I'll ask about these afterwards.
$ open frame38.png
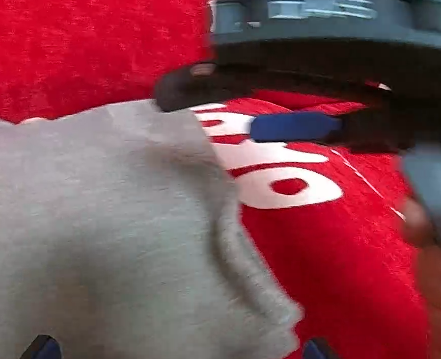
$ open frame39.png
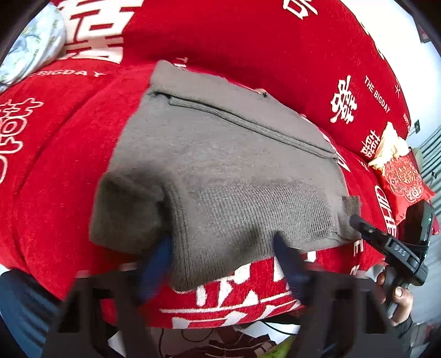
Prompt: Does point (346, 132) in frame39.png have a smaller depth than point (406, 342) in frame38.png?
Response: nope

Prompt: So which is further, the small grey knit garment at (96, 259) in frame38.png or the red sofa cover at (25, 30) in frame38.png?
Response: the red sofa cover

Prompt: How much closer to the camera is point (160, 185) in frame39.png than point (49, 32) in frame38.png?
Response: 5.3 inches

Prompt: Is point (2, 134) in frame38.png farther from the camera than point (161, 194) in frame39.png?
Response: yep

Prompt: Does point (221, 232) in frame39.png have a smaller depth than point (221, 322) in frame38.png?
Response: yep

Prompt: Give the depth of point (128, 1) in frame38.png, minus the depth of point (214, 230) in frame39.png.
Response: 6.9 inches

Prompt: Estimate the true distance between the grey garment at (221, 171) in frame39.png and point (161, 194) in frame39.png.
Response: 2.7 inches

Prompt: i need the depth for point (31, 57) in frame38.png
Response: 10.9 inches

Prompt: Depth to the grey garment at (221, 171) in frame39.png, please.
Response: 7.0 inches

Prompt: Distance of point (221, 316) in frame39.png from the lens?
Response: 5.7 inches

